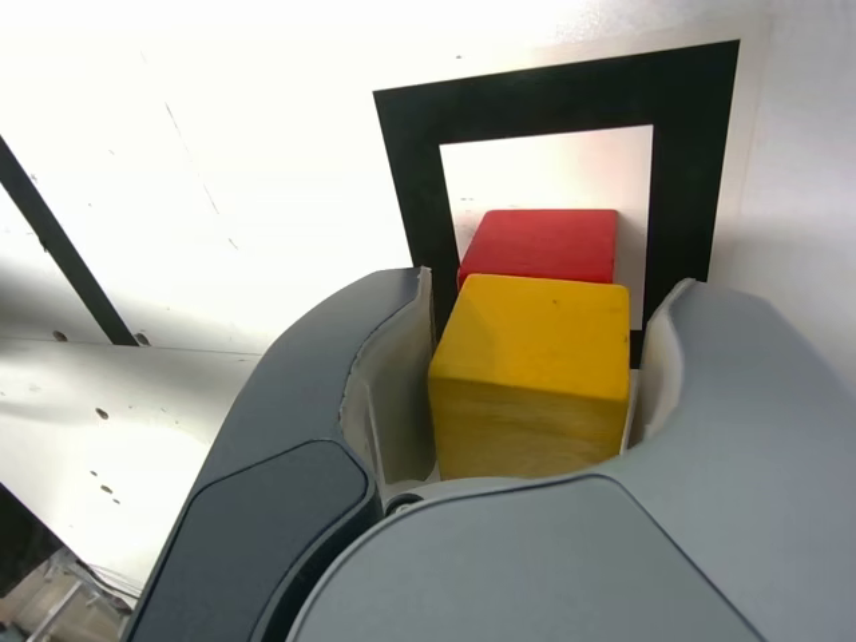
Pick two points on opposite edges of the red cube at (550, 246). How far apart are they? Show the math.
Physical span ~ 4.1 cm
Edges: (467, 250), (616, 243)
Span in the image = sqrt((616 - 467)**2 + (250 - 243)**2) = 149 px
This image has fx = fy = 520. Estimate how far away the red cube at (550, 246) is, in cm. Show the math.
Depth = focal length * physical span / span in the image = 520 * 4.1 / 149 = 14.3 cm
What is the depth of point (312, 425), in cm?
7.8
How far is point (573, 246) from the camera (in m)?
0.14
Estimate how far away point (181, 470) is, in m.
0.36
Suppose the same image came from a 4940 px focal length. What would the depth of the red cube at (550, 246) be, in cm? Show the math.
Depth = focal length * physical span / span in the image = 4940 * 4.1 / 149 = 135.9 cm
